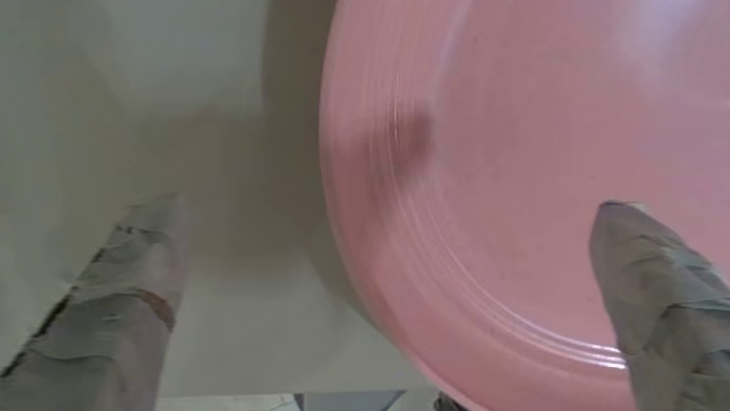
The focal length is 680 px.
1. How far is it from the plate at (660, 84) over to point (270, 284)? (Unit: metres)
About 0.119 metres apart.
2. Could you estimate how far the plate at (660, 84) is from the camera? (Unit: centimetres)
Roughly 18.0 centimetres.
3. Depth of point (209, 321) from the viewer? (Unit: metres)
0.207 metres or so.
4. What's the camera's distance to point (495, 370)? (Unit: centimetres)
I'd say 19.2 centimetres.
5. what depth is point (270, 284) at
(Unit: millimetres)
That's 202 millimetres.
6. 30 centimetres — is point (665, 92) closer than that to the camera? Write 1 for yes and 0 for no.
1
